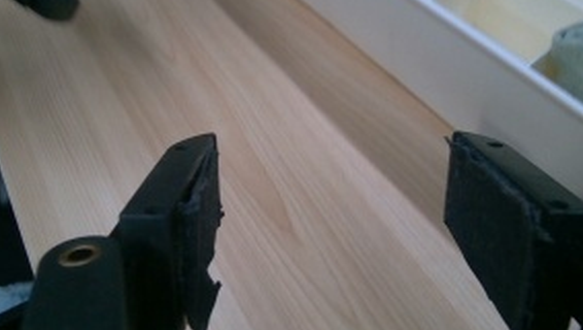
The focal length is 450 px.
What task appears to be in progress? Possibly moving items into or out of a container, though this is unclear.
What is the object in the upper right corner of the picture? It is a white-walled container, only partly in view, with a greyish-green item at its edge.
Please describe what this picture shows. The picture shows a close view of a light wood-grain surface between two black gripper jaws, with part of a white-walled container and a greyish-green item at the upper right.
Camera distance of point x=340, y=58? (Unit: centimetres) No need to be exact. Around 26cm.
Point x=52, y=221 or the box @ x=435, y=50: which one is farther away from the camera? Point x=52, y=221 is further away.
